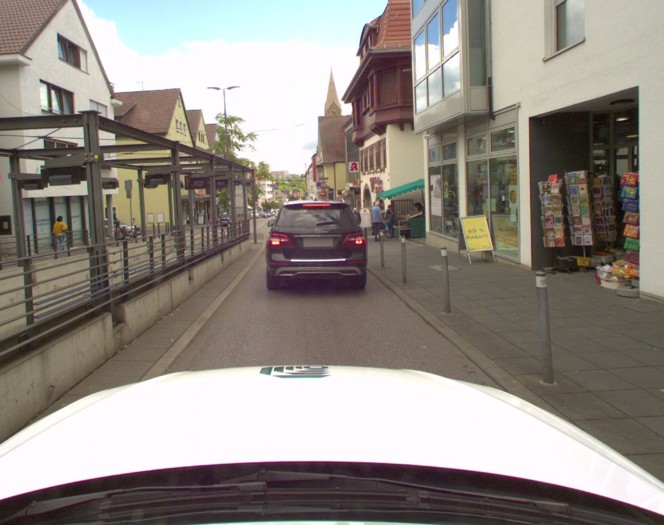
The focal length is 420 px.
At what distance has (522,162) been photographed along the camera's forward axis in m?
9.05

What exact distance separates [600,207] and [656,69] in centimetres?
351

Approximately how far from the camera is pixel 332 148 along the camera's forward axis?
56.8m

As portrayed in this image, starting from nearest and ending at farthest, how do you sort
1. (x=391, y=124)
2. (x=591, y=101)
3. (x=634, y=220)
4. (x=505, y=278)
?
1. (x=634, y=220)
2. (x=591, y=101)
3. (x=505, y=278)
4. (x=391, y=124)

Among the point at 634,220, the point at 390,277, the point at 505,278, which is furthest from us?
the point at 390,277

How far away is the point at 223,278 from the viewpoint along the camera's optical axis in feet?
30.6

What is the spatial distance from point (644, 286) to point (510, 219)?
4.67 m

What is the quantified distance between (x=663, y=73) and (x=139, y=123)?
39141 millimetres

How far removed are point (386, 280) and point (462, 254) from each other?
4.16m

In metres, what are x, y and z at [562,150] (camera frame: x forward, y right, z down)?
(8.83, 4.62, -2.28)

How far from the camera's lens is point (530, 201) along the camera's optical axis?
898cm

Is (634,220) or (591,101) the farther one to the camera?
(591,101)

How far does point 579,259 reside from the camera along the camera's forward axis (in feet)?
28.6

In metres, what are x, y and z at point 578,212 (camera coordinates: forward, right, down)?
(8.63, 4.70, -1.01)

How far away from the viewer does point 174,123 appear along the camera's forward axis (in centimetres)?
3797

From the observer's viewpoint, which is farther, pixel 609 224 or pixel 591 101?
pixel 609 224

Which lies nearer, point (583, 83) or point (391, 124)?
point (583, 83)

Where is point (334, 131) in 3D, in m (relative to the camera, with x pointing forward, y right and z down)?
(58.14, 0.03, -18.44)

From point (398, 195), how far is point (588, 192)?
1304 centimetres

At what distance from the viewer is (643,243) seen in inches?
251

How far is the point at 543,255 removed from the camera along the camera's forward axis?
361 inches

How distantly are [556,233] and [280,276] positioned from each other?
5.38m

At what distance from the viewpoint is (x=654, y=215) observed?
6110mm
